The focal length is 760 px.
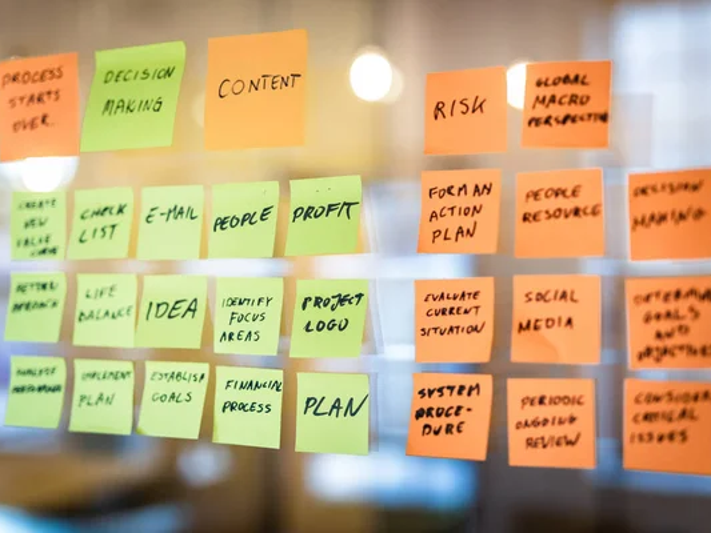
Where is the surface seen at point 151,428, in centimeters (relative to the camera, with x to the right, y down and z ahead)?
(-26, 21, 97)

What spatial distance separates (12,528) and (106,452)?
0.18m

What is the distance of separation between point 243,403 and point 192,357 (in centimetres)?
9

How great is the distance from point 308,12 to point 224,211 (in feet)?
0.88

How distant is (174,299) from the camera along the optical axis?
0.98m

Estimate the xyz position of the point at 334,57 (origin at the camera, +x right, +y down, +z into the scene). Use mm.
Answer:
(-26, -256, 937)

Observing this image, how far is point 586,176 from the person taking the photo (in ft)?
2.73

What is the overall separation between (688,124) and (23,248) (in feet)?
2.79

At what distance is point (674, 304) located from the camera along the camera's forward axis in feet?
2.63

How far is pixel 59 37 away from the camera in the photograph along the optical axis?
1.05 meters

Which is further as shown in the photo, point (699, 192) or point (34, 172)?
point (34, 172)

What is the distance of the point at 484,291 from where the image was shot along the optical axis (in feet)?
2.82

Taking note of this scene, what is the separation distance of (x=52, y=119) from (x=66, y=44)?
0.10m

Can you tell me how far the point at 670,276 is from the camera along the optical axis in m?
0.81

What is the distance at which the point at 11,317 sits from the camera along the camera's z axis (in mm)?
1049

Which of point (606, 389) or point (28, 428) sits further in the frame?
point (28, 428)

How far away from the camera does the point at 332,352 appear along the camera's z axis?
2.95 feet

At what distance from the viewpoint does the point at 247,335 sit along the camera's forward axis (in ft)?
3.07

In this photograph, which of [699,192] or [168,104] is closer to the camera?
[699,192]

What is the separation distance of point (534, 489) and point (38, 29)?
883mm

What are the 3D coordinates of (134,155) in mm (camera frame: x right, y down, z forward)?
(-293, -147, 1016)
